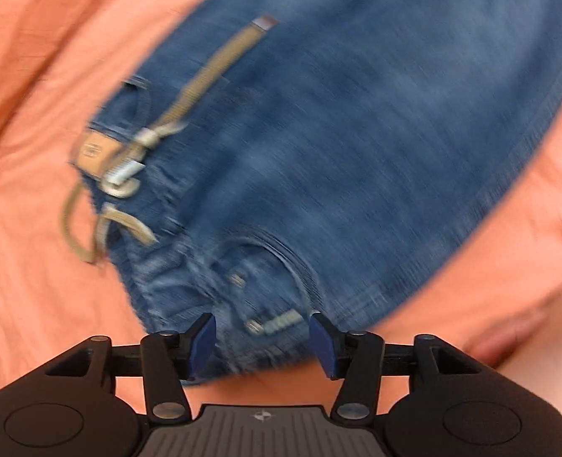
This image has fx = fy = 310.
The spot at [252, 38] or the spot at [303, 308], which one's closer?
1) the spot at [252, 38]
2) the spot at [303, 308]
2
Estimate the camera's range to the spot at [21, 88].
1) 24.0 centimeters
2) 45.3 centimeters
2
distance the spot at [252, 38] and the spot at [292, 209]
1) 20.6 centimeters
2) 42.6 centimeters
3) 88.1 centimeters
1
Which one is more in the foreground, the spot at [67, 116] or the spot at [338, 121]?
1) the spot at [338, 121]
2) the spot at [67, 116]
1
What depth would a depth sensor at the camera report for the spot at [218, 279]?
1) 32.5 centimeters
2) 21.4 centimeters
2
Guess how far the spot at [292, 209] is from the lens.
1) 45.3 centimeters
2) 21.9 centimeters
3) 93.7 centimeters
2
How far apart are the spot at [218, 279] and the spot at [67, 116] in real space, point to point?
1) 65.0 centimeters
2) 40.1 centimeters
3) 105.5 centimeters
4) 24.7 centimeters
2
